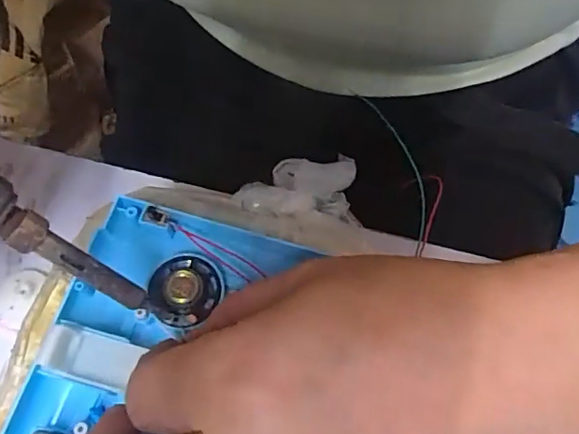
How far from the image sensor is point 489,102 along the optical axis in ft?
1.113

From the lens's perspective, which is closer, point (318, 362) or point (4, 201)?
point (318, 362)

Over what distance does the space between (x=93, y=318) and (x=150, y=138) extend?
8.36 inches

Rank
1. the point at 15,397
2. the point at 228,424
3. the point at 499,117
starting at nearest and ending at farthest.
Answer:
1. the point at 228,424
2. the point at 15,397
3. the point at 499,117

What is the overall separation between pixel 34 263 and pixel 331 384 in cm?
18.4

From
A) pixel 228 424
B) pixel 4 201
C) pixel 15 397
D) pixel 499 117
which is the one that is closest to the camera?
pixel 228 424

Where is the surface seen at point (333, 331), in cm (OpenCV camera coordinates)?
(1.1, 2.8, 13.0)

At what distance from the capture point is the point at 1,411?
190 mm

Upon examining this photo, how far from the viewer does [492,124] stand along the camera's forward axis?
1.129 feet

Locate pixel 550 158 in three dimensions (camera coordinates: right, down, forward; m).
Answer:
(0.179, -0.040, 0.365)

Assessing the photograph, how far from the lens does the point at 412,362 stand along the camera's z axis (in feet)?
0.425

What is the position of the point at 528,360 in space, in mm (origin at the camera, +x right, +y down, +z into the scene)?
(59, 35, 131)

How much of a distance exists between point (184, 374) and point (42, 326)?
0.092m

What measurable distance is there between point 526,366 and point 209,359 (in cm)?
7.8

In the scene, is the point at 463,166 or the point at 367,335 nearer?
the point at 367,335

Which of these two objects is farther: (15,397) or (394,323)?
(15,397)

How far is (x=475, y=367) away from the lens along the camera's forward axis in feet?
0.429

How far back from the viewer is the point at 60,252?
17.2 cm

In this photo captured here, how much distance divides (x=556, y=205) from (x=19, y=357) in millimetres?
341

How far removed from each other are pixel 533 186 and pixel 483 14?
17.8 centimetres

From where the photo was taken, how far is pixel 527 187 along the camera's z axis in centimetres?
35.9

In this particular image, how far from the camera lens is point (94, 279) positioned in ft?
0.588

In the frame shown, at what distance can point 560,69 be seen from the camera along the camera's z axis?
0.377 meters
